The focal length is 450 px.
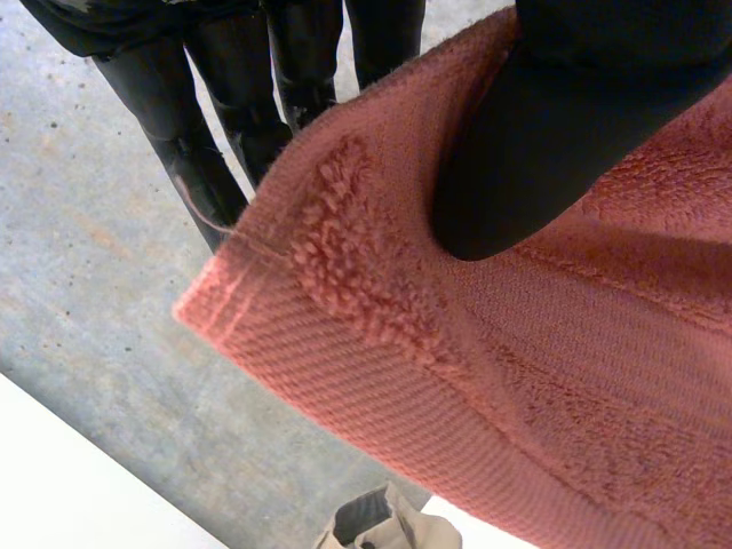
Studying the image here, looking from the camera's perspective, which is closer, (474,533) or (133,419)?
(474,533)

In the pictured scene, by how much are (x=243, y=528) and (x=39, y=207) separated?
525mm

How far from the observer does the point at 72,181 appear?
0.61 meters

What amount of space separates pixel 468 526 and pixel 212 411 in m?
0.37

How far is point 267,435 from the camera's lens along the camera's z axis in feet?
2.07

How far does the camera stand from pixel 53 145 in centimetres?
61.0

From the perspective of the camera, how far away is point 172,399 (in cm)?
61.8

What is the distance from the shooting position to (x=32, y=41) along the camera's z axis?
610 millimetres

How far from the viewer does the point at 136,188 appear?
0.62 meters

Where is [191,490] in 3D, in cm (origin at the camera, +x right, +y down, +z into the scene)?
(-24.3, 29.4, 61.8)

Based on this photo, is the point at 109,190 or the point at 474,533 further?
the point at 109,190

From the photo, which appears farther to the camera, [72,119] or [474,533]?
[72,119]

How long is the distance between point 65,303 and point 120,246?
4.18 inches

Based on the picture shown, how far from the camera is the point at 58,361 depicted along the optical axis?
23.80 inches

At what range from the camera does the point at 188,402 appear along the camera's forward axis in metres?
0.62

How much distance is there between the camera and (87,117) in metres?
0.62

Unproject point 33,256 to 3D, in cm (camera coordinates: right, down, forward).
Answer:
(-45.3, -2.9, 60.5)

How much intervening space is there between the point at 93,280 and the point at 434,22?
621 millimetres

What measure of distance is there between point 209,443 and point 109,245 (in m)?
0.31

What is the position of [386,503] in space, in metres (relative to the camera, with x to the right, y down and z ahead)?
(0.023, 0.274, 0.543)

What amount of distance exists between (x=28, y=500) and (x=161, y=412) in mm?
167
